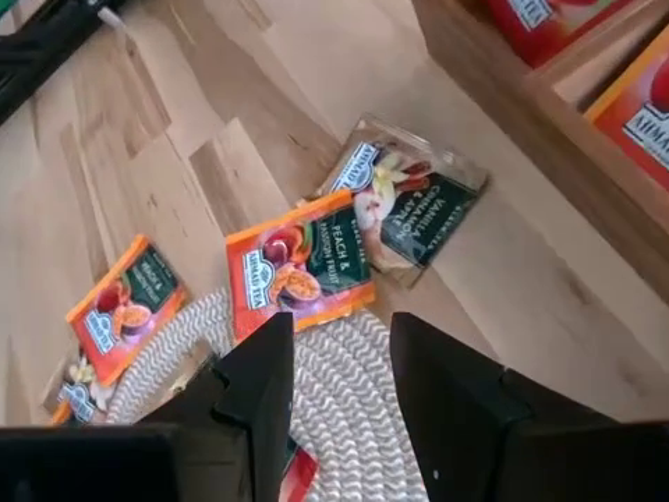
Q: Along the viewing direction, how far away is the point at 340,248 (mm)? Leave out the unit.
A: 220
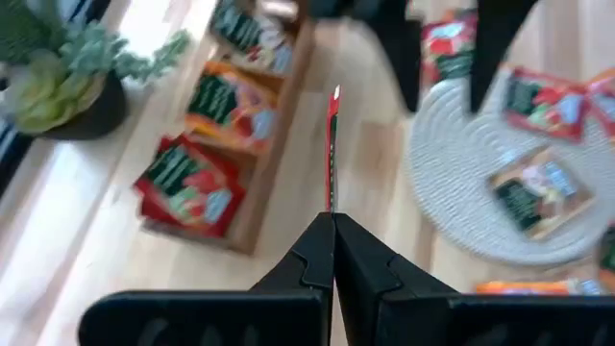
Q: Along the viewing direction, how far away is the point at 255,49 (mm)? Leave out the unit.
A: 296
